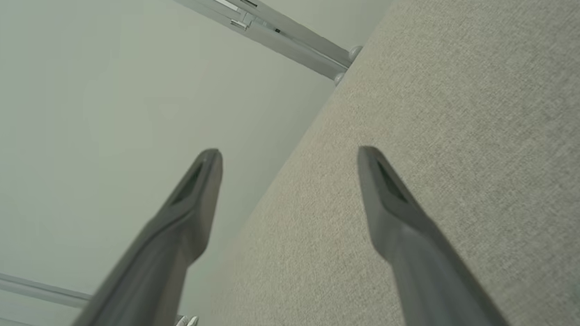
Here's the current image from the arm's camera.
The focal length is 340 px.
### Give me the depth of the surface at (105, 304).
6.3 cm

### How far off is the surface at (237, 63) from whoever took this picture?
64.9 cm

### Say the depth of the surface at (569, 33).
17.4 cm

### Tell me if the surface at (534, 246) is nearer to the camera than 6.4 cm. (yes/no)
No

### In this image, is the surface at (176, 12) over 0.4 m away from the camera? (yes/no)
Yes

